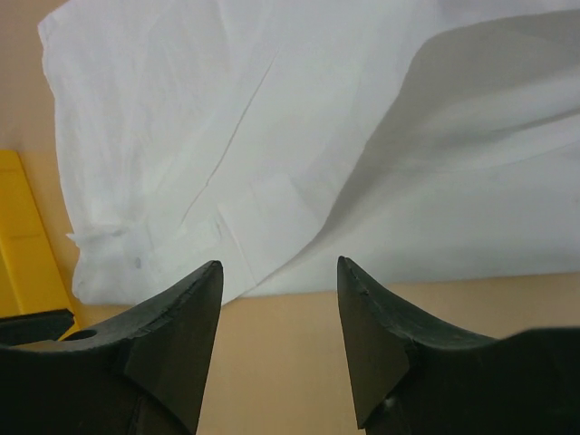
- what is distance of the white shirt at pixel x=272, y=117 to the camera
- The white shirt at pixel x=272, y=117 sits about 10.0 in away.
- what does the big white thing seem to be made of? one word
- fabric
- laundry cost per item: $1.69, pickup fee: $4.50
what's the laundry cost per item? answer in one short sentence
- it's $1.69 per item.
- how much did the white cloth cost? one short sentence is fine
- i can't tell its price from the photo.
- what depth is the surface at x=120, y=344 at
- Somewhere near 2.5 in.
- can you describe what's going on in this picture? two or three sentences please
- a piece of white cloth, which looks like a garment, is spread out with some folds on a tan surface. two black gripper fingers reach in from the bottom edge. there's also something yellow and a dark pointed object at the left edge.
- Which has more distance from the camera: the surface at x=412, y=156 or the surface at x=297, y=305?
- The surface at x=297, y=305 is more distant.
